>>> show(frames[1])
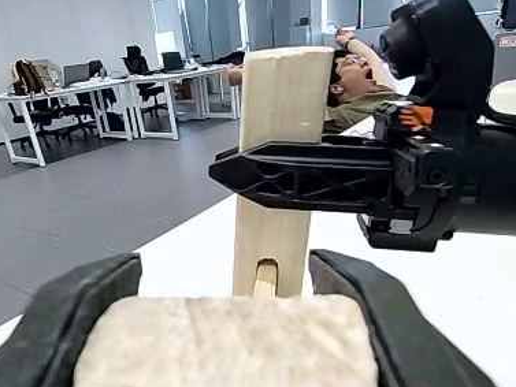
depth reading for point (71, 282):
7.1 cm
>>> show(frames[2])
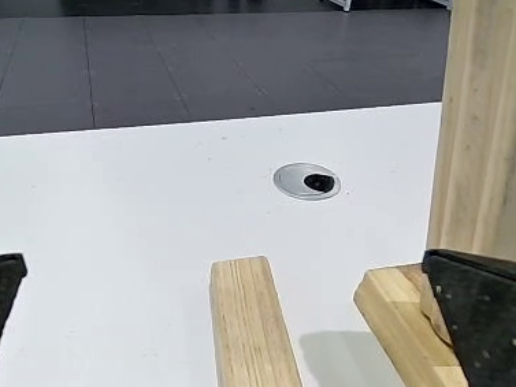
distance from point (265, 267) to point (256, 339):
5.7 cm
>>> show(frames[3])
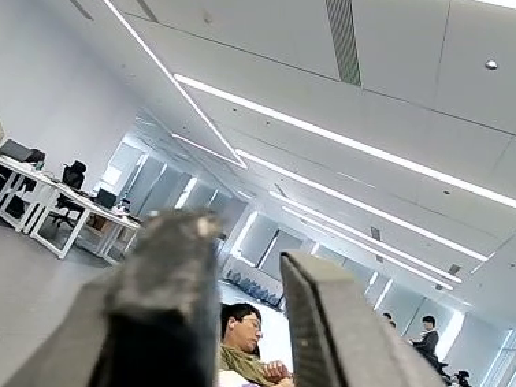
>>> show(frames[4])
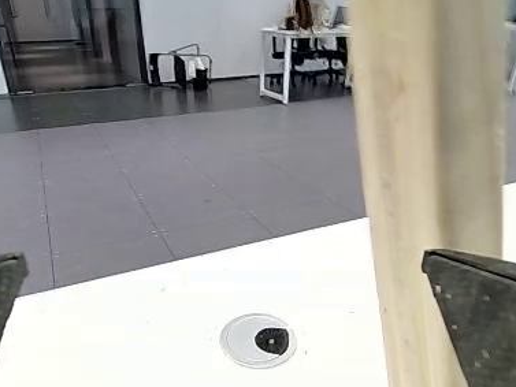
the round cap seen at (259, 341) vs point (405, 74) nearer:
Point (405, 74)
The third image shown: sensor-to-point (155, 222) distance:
7.1 cm
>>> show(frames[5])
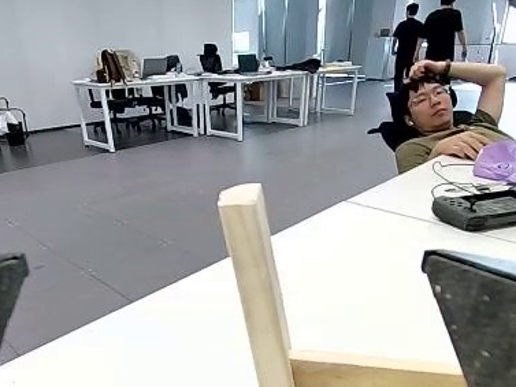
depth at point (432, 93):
147.2 cm
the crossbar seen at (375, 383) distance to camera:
18.1 cm
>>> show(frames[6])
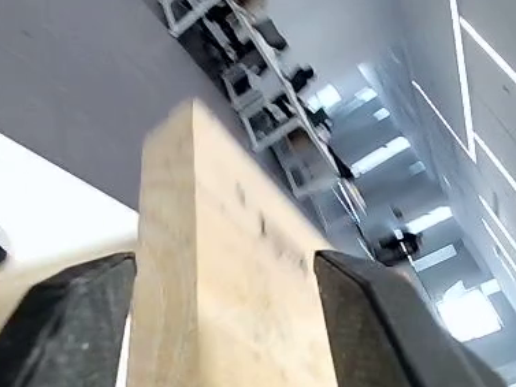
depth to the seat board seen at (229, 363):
11.2 cm
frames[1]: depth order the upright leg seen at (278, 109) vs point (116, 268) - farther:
The upright leg seen at (278, 109)
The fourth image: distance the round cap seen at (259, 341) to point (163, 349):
7.2 cm
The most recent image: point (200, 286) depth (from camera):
11.9 cm
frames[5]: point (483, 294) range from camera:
7.6 cm
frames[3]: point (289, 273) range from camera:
7.7 cm
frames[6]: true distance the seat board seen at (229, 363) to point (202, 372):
1.6 cm
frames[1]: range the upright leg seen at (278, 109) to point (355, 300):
12.4 cm
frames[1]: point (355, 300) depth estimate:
6.9 cm
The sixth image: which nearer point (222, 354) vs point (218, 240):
Point (222, 354)
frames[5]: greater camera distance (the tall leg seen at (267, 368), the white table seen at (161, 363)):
The white table
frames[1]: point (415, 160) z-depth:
16.1 cm
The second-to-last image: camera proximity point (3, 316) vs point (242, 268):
Point (3, 316)
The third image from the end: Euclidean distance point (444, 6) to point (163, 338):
28.3 cm
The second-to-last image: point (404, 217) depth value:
72.3 cm
